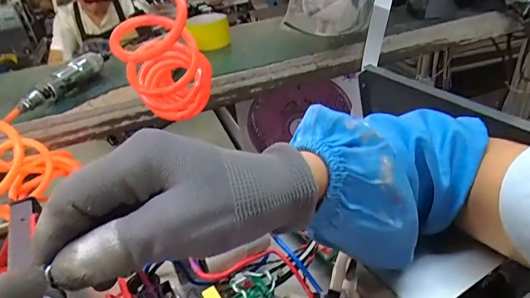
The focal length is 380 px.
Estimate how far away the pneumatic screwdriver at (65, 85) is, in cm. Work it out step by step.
Edges: (19, 109), (103, 54)
Actual size across the view: about 18.4 cm
Size in the image = sqrt((103 - 19)^2 + (109 - 54)^2) = 100 px
Distance = focal length * actual size / size in the image = 380 * 18.4 / 100 = 69.9 cm
